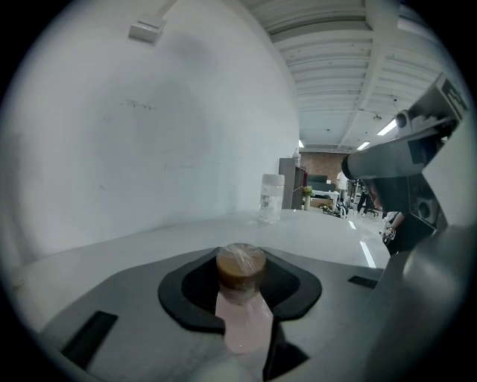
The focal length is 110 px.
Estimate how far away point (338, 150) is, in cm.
426.9
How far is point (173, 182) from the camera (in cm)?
28.5
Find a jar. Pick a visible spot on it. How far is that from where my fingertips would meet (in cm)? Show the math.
Where the fingertips would meet: at (245, 242), depth ≈ 11.0 cm
Jar: at (271, 198), depth ≈ 30.9 cm
Forward = object depth - fingertip depth = 30.9 - 11.0 = 19.9 cm
Right of the fingertips ≈ 8.7 cm
Down from the fingertips ≈ -3.2 cm
Distance = √(forward² + right² + down²) = √(19.9² + 8.7² + (-3.2)²) = 22.0 cm
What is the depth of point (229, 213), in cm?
49.6
